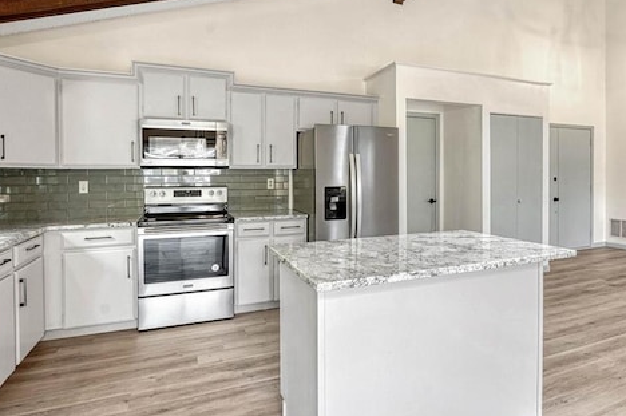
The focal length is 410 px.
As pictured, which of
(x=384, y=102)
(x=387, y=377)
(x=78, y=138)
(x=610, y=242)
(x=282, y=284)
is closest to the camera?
(x=387, y=377)

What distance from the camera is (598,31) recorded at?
6763 mm

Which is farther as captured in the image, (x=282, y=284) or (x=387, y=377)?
(x=282, y=284)

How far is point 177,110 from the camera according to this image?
13.5ft

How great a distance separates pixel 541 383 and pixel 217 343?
2.40 meters

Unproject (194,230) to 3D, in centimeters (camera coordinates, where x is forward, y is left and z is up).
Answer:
(385, 105, -20)

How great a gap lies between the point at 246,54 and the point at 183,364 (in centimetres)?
328

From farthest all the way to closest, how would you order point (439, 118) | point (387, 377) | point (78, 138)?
1. point (439, 118)
2. point (78, 138)
3. point (387, 377)

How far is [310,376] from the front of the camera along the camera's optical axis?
1.78m

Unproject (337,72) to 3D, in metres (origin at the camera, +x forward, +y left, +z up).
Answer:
(5.07, -0.32, 1.66)

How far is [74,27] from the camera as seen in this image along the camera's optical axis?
4.20 meters

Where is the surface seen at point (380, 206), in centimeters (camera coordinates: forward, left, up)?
(440, -74, 2)

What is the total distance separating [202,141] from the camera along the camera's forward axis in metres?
4.08

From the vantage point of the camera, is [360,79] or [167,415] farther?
[360,79]

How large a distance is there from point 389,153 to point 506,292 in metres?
2.62

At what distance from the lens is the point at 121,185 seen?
4267mm

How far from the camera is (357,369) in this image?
174 centimetres

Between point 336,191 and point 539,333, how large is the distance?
2.47m

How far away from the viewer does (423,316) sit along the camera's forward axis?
185cm

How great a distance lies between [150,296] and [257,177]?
1656mm

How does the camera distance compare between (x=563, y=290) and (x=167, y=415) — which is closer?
(x=167, y=415)

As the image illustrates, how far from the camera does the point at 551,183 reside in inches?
258

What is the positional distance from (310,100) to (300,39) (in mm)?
855
